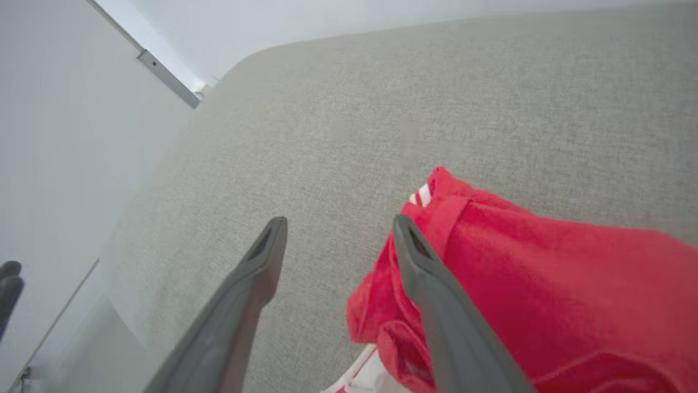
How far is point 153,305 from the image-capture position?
29.0 cm

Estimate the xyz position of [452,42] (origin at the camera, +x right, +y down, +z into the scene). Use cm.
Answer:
(10.6, -17.9, 27.1)

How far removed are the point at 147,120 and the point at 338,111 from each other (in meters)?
0.968

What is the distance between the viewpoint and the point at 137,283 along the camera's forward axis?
1.058 feet

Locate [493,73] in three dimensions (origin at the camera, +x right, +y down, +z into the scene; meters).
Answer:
(0.122, -0.122, 0.223)

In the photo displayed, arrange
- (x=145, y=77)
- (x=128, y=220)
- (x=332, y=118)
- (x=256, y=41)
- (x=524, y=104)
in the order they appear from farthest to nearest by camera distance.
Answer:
(x=145, y=77) > (x=256, y=41) > (x=128, y=220) > (x=332, y=118) > (x=524, y=104)

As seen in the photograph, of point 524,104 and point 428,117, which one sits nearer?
point 524,104

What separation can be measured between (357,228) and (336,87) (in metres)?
0.189

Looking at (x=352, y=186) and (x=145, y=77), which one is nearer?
(x=352, y=186)

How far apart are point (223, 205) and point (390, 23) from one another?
0.447 meters

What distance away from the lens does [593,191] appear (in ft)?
0.490

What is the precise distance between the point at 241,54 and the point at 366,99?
67.4 cm

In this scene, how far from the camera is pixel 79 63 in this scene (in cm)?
75.3

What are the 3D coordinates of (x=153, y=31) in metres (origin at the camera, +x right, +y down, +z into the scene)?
(-0.655, -0.618, 0.861)

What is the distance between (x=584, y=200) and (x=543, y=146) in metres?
0.045

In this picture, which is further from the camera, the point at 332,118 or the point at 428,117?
the point at 332,118

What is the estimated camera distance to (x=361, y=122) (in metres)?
0.256

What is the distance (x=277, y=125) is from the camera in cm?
31.7

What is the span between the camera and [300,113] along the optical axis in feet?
1.012

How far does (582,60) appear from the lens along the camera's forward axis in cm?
19.7

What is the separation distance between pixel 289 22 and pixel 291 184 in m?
0.524

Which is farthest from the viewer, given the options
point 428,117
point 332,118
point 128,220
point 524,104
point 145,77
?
point 145,77

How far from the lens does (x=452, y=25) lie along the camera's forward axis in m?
0.291
